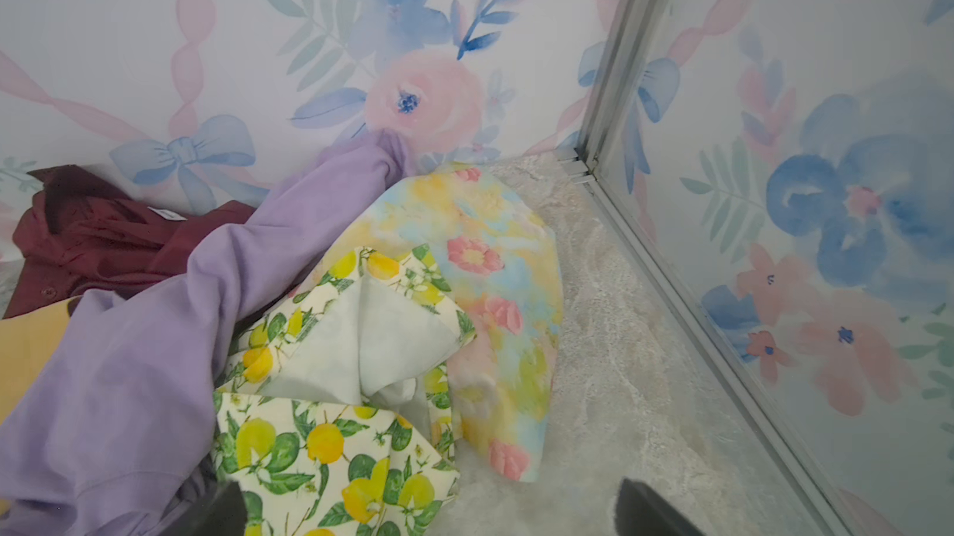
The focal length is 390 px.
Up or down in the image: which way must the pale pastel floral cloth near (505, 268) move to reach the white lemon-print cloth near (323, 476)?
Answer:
down
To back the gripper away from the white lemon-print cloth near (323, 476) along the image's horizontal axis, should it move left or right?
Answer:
right
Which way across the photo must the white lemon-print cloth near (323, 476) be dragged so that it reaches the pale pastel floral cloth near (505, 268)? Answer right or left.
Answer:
right
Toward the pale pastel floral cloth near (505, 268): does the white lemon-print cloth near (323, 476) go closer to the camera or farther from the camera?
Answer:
farther
